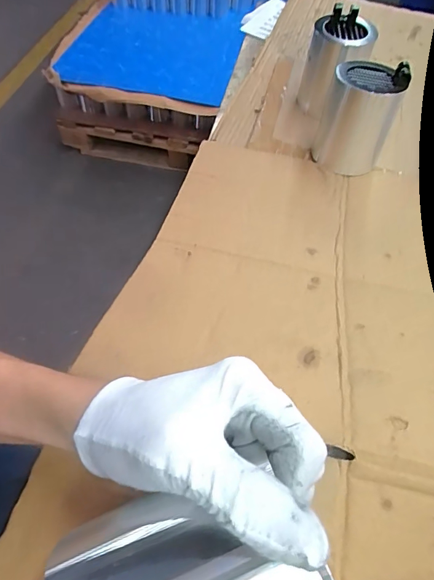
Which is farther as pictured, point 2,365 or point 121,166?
point 121,166

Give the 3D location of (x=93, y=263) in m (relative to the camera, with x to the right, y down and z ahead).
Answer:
(-0.445, -0.097, 1.443)

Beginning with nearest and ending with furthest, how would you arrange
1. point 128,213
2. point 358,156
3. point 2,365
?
point 2,365, point 358,156, point 128,213

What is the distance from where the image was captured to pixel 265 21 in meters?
0.80

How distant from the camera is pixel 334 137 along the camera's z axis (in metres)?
0.53

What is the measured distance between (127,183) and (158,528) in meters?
1.52

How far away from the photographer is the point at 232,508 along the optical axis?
0.14 m

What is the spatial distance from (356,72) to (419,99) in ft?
1.12

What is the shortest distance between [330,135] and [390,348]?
32.2cm

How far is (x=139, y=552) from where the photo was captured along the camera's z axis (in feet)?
0.58

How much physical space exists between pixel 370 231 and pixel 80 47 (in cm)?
163.0

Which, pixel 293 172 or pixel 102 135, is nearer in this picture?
pixel 293 172

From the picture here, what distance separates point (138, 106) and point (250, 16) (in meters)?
0.82

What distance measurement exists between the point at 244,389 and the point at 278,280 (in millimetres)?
229

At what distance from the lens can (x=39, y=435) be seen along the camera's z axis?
0.22 meters

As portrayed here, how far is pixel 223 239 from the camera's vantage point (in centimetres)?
44.6

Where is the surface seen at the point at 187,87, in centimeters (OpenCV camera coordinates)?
(-11.3, -78.4, 155.1)

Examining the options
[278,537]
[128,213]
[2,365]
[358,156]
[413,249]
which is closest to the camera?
[278,537]

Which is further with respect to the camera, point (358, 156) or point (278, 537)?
point (358, 156)

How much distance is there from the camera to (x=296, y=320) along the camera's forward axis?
356 mm

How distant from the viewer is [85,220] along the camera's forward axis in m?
1.48

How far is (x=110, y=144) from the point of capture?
5.304 feet

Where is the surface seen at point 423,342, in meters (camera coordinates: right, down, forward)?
(0.181, 0.046, 0.350)
